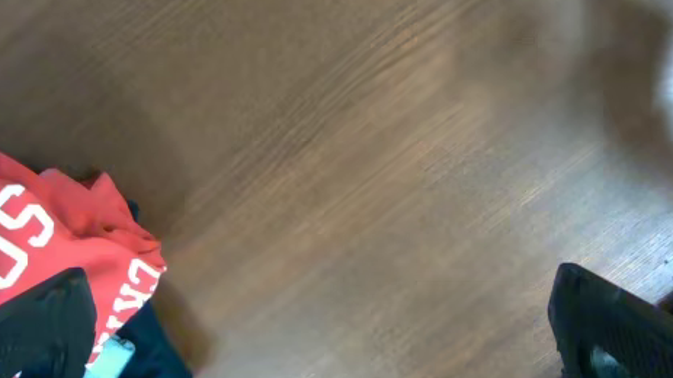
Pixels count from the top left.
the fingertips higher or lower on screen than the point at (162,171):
Lower.
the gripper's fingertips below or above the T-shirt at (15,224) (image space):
Below.
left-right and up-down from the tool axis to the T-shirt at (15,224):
Left by 23.1 cm; down by 14.8 cm.
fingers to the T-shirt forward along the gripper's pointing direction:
20.8 cm.
